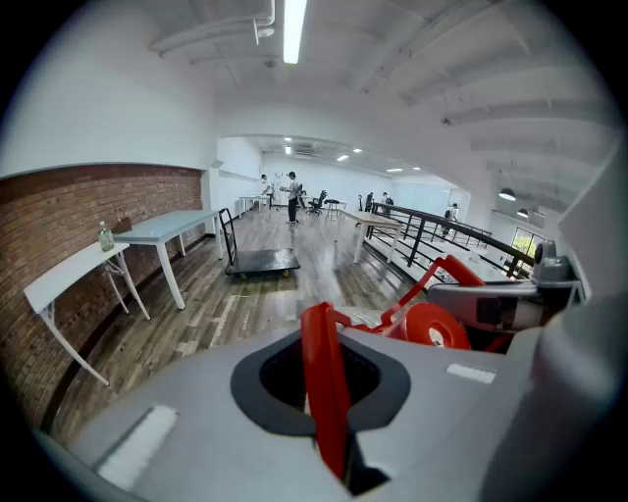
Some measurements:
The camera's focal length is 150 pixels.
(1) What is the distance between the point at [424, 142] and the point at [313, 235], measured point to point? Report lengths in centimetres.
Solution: ~343.5 centimetres
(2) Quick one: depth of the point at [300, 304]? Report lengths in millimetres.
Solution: ~1512 millimetres
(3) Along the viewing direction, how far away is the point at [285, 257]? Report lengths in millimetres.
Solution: ~2174 millimetres
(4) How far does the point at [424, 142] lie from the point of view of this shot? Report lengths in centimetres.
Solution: ~229.7 centimetres
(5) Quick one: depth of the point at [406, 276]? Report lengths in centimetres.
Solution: ~213.6 centimetres
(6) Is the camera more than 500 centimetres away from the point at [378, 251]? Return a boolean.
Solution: false
